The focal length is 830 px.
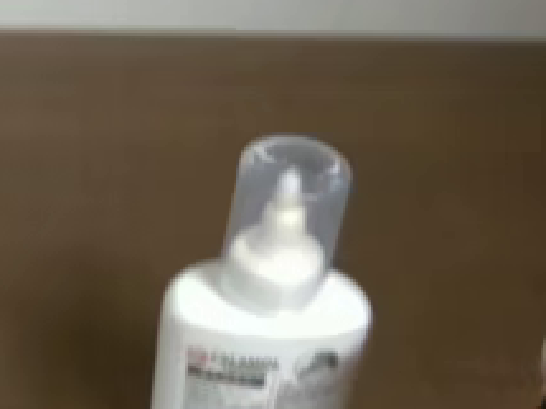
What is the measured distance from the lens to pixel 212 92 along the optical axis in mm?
555

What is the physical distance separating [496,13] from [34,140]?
368 millimetres

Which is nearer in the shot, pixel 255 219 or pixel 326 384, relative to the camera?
pixel 255 219

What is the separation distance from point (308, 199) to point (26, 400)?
162mm

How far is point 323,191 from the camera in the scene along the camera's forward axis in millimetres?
242

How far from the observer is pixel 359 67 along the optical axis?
611 mm

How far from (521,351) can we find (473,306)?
31mm

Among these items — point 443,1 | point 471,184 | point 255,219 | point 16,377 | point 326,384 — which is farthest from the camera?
point 443,1

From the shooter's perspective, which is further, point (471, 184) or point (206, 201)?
point (471, 184)

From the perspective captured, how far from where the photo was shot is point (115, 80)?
0.552m

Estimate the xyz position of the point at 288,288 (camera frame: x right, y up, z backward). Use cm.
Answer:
(0.3, -2.4, -25.1)

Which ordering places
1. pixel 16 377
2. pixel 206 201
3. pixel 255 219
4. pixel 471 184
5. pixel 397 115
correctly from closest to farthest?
pixel 255 219 < pixel 16 377 < pixel 206 201 < pixel 471 184 < pixel 397 115

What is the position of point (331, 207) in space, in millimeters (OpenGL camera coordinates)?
(15, 0, -246)

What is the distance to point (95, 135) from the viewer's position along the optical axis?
0.496 m

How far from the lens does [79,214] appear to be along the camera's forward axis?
16.98 inches

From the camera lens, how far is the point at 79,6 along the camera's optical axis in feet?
1.943

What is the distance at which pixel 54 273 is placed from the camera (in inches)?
15.42

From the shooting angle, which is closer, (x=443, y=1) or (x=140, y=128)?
(x=140, y=128)

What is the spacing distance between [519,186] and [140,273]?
22.9 cm

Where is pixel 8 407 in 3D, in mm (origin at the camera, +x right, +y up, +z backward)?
(-106, -83, -324)

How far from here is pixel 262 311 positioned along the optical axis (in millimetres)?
254

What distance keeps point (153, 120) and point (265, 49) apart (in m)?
0.135

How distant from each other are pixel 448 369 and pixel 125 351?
138mm
